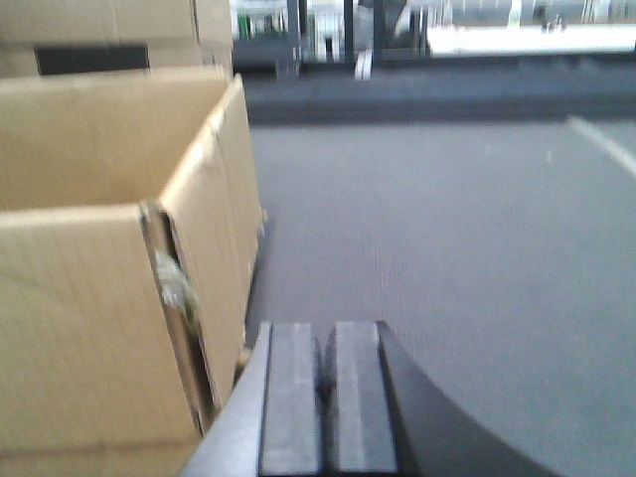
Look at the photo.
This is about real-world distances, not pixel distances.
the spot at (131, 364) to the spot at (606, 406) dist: 31 cm.
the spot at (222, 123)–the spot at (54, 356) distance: 19 cm.
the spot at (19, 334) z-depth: 24 cm.
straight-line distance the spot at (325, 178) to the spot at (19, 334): 52 cm.
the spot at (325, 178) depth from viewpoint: 72 cm.
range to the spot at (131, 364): 25 cm.
